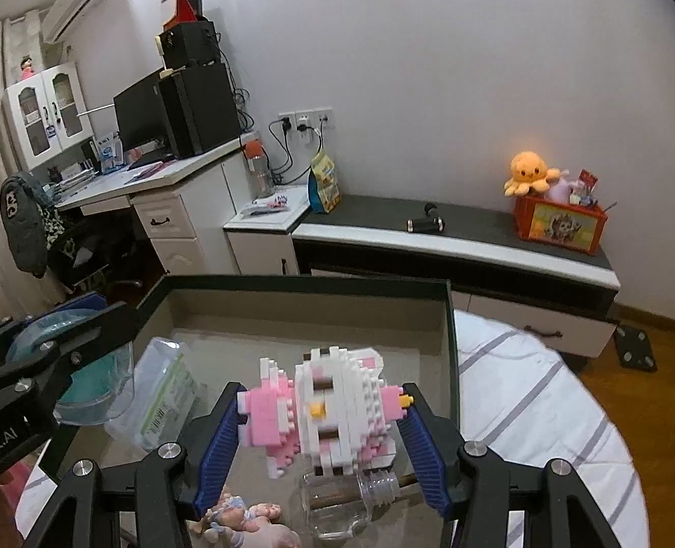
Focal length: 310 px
1. The shallow dark-rimmed box at [296, 283] or the small doll at [232, 512]: which one is farther away from the camera?
The shallow dark-rimmed box
2. Which is farther out, the striped white bedsheet at [529, 395] or the surface at [64, 362]?
The striped white bedsheet at [529, 395]
3. What's the distance to the surface at [198, 411] from the camera position? No need to be exact.
8 in
4. Which of the surface at [147, 471] and the surface at [432, 214] is the camera farther from?
The surface at [432, 214]
5. how far away is the surface at [181, 132] from the camera in this shot
No need to be exact.
40 in
6. Let me know the depth of the surface at [232, 429]. No need to be exact.
3 in
